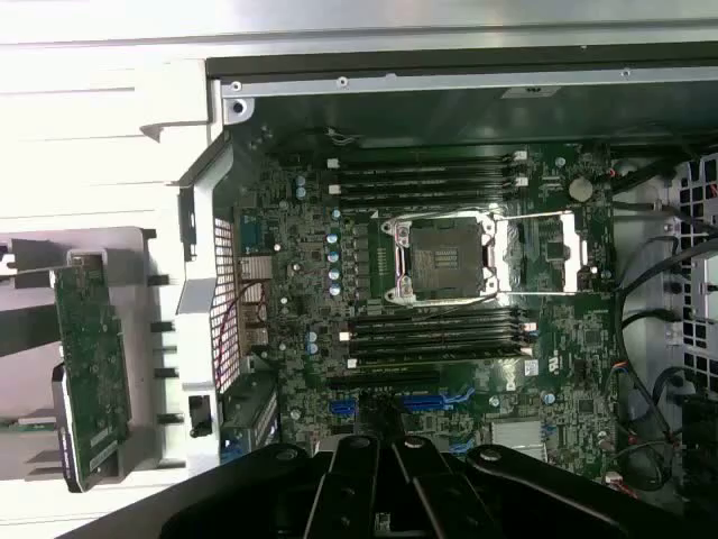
the gpu seen at (92, 371) distance from viewpoint ... 313 millimetres
the spot at pixel (353, 357) distance from viewpoint ... 356 millimetres
distance from the gpu seen at (92, 371) to the spot at pixel (123, 171) ... 167 millimetres
range to the spot at pixel (123, 171) ... 371 millimetres
